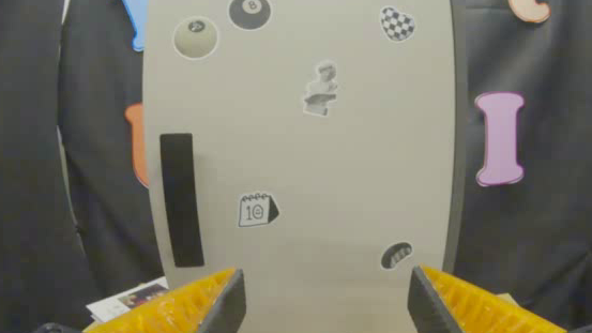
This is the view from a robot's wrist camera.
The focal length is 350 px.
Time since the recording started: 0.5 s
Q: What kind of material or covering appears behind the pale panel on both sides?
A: Dark, fabric-like covering
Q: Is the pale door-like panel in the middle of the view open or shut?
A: Shut
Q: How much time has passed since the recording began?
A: 0.5 seconds have passed since the recording began.
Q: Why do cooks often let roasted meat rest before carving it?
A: Resting lets the meat hold on to more of its juices when it is cut.
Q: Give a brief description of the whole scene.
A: A pale, door-like panel with a long black strip on its left side stands in front of a dark backdrop. Several black-and-white stickers are scattered over it, and colourful shapes hang on the dark material at either side. Two orange-yellow gripper fingers reach in from the bottom of the view.
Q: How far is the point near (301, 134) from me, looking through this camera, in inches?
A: 12.7
